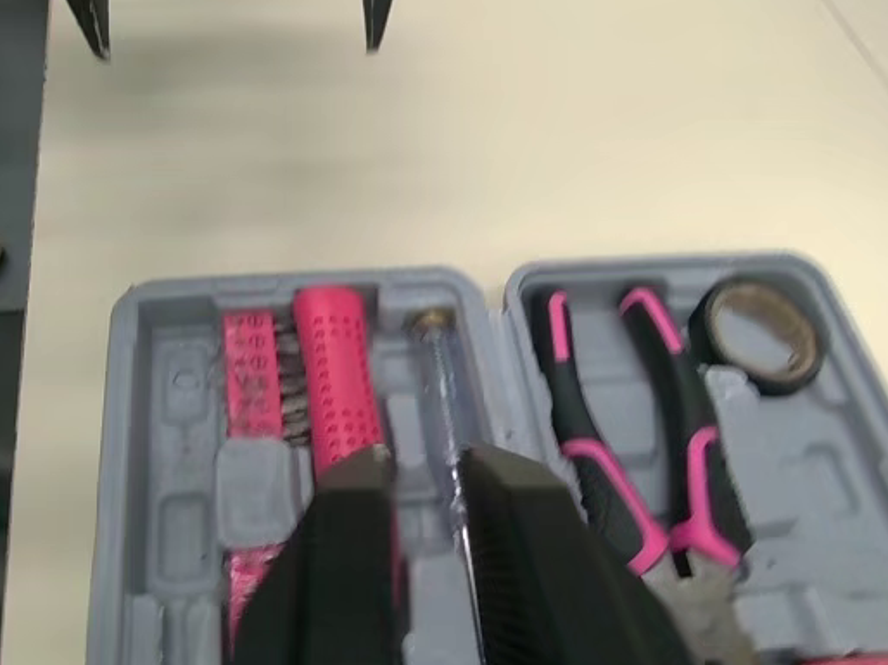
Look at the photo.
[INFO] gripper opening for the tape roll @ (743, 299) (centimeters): 4.5
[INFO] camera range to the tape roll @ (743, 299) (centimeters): 24.1
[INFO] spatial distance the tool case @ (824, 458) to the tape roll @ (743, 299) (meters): 0.062
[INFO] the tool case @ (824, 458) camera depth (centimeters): 21.7
